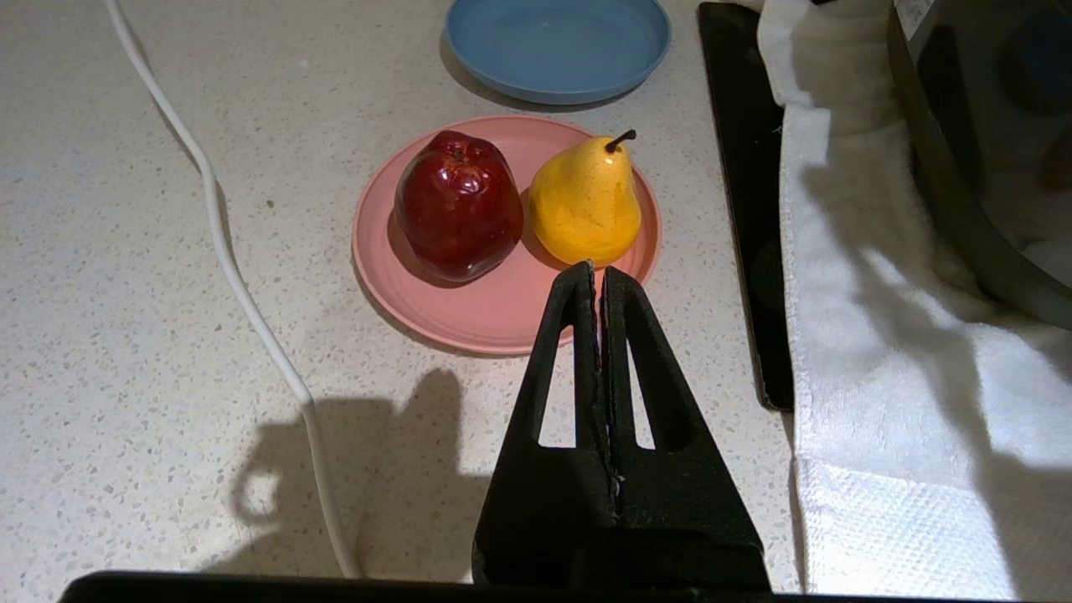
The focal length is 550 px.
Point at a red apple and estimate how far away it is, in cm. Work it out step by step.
Pixel: (459, 214)
Edge pixels: (425, 147), (493, 266)
Span in pixels = √((493 - 425)² + (266 - 147)²) = 137 px
Real span ≈ 7.8 cm
Depth = focal length · real span / span in pixels = 550 · 7.8 / 137 = 31.3 cm
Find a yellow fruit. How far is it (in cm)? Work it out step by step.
Pixel: (582, 193)
Edge pixels: (531, 203), (636, 196)
Span in pixels = √((636 - 531)² + (203 - 196)²) = 105 px
Real span ≈ 6.3 cm
Depth = focal length · real span / span in pixels = 550 · 6.3 / 105 = 33.0 cm
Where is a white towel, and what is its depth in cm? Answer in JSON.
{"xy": [932, 379], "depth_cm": 31.9}
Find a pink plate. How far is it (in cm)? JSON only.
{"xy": [478, 316], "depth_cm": 33.6}
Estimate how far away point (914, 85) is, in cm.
36.2
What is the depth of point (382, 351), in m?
0.328
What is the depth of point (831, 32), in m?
0.490
